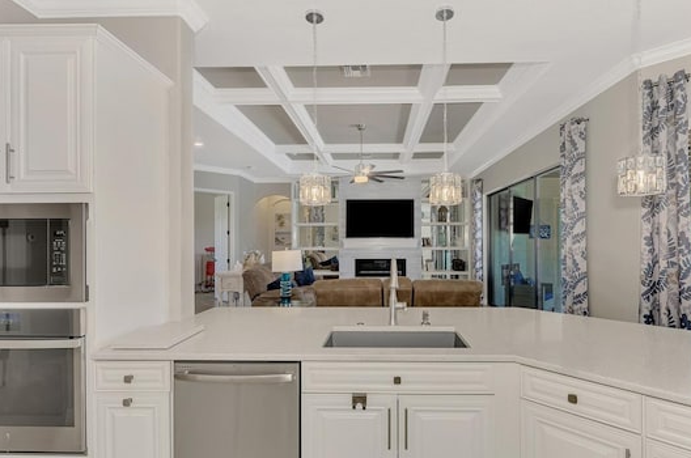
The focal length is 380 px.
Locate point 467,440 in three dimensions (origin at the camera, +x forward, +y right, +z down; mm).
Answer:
(1655, 546, 937)

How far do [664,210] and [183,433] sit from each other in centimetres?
330

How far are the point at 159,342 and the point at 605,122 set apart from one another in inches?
145

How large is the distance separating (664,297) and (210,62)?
3.78 m

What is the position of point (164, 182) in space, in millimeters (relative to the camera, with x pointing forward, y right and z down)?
(2329, -1056, -272)

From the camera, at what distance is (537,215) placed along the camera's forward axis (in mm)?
4863

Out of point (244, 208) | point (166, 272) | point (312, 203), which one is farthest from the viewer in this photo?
point (244, 208)

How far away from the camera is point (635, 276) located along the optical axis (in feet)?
9.44

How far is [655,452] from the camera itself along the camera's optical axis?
1.27 m

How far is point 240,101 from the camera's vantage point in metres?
4.27

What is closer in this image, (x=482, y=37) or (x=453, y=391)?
(x=453, y=391)

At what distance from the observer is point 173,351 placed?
1794mm

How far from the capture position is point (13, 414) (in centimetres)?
176

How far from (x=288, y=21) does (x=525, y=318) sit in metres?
2.41

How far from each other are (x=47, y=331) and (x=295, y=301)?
3.92m

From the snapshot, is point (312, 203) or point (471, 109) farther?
point (471, 109)

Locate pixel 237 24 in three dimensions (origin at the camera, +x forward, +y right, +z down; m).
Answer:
(2.55, -0.69, -1.32)

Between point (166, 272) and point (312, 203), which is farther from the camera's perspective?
point (312, 203)

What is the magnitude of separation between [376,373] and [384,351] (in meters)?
0.10

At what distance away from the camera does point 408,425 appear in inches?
65.9

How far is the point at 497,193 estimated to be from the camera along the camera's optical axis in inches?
256

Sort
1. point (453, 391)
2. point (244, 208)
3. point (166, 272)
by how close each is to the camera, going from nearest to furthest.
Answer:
point (453, 391), point (166, 272), point (244, 208)

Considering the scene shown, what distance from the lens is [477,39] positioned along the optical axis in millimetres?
2638
